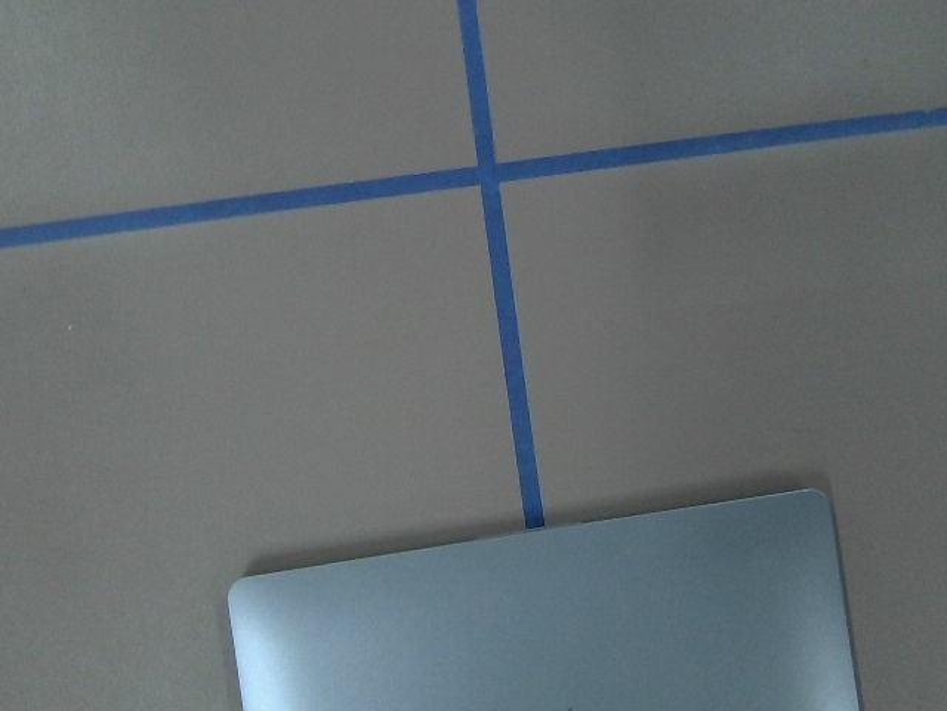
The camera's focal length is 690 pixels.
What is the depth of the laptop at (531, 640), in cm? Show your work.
Actual size ≈ 30.3 cm
Opposite edges: (241, 681), (843, 598)
Apparent size = √((843 − 241)² + (681 − 598)²) = 608 px
Distance = focal length × actual size ÷ apparent size = 690 × 30.3 ÷ 608 = 34.4 cm
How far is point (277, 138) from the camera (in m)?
0.35
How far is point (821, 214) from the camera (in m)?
0.36
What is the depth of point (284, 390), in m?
0.35
